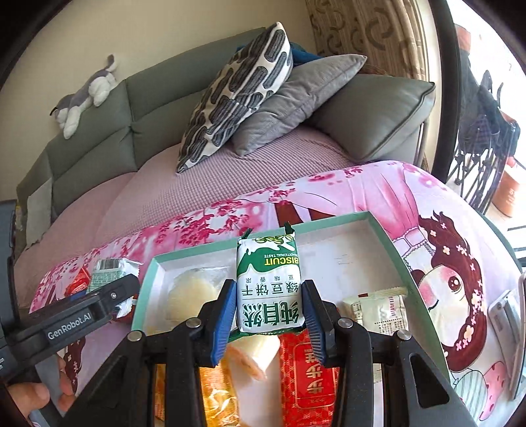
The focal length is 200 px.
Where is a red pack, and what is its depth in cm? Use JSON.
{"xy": [309, 381], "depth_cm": 12.8}
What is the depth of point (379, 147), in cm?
34.5
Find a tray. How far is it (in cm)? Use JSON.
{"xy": [342, 218], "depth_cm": 22.9}
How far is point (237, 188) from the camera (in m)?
0.38
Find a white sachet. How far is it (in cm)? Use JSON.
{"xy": [378, 312], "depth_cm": 14.7}
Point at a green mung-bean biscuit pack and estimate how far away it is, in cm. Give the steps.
Location: (268, 286)
Edge pixels: (236, 282), (301, 276)
Size in the image = sqrt((301 - 236)^2 + (282 - 276)^2) = 65 px
Actual size ≈ 3.9 cm
Distance from the camera = focal length * actual size / size in the image = 200 * 3.9 / 65 = 12.0 cm
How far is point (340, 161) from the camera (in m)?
0.40
